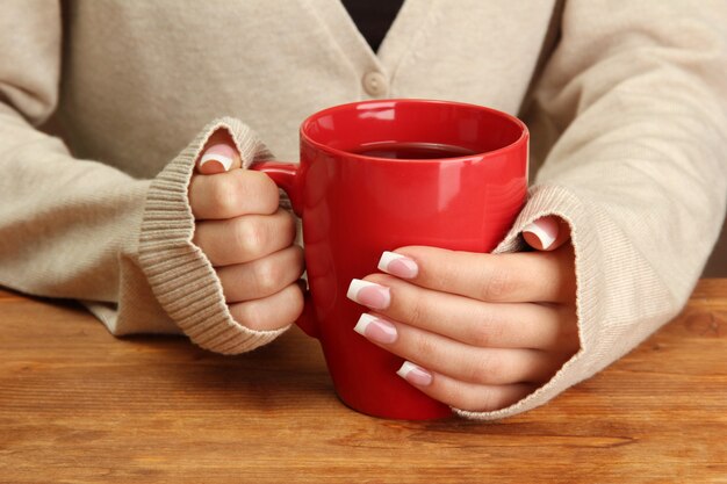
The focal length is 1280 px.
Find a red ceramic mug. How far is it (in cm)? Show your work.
Position in the image: (395, 216)
Opposite edges: (337, 392), (437, 102)
Size in the image = sqrt((437 - 337)^2 + (392 - 102)^2) = 307 px
Actual size: about 12.1 cm
Depth = focal length * actual size / size in the image = 1280 * 12.1 / 307 = 50.4 cm
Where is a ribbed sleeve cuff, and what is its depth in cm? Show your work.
Position in the image: (186, 259)
Opposite edges: (186, 147), (200, 345)
Size in the image = sqrt((200 - 186)^2 + (345 - 147)^2) = 198 px
Actual size: about 8.3 cm
Depth = focal length * actual size / size in the image = 1280 * 8.3 / 198 = 53.7 cm
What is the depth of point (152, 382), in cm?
56.0
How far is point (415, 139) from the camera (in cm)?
55.1
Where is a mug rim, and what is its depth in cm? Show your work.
Position in the image: (418, 102)
Opposite edges: (300, 128), (527, 132)
Size in the image = sqrt((527 - 300)^2 + (132 - 128)^2) = 227 px
Actual size: about 9.0 cm
Depth = focal length * actual size / size in the image = 1280 * 9.0 / 227 = 50.7 cm
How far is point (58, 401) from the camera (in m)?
0.54
